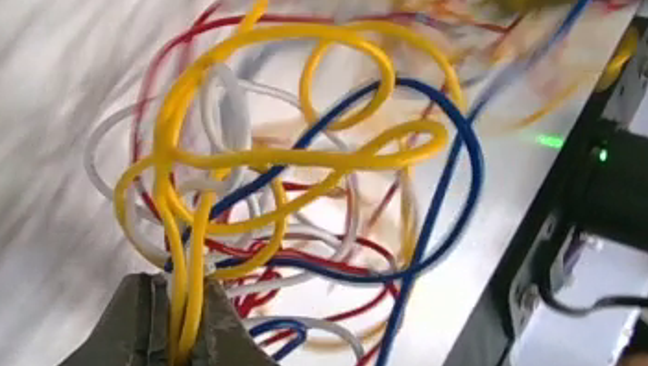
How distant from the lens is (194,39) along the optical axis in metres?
0.169

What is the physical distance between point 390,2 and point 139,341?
0.504 feet

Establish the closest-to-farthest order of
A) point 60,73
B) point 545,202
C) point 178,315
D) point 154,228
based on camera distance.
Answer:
1. point 178,315
2. point 60,73
3. point 154,228
4. point 545,202

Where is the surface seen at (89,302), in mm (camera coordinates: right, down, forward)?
(-50, 25, 165)

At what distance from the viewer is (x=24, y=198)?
0.465 ft

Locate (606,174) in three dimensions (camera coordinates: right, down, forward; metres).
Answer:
(0.149, -0.004, 0.463)

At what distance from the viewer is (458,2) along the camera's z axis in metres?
0.264

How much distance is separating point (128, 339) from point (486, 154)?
10.42 inches

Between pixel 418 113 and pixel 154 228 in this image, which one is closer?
pixel 154 228

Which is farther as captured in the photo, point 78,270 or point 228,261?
point 228,261

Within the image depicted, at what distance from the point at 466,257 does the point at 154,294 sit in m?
0.258

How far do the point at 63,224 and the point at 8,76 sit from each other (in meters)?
0.034

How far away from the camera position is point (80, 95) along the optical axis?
14.6 cm

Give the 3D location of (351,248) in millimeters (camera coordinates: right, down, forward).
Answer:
(7, 19, 239)

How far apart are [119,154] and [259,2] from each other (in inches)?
1.90

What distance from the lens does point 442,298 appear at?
36.1 centimetres

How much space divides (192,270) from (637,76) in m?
0.443

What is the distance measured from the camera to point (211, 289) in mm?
131

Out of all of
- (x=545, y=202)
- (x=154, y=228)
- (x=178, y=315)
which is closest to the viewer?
(x=178, y=315)

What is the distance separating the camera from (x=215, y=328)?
0.111m

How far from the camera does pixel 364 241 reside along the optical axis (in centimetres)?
25.6

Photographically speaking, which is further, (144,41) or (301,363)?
(301,363)

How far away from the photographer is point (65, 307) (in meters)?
0.159
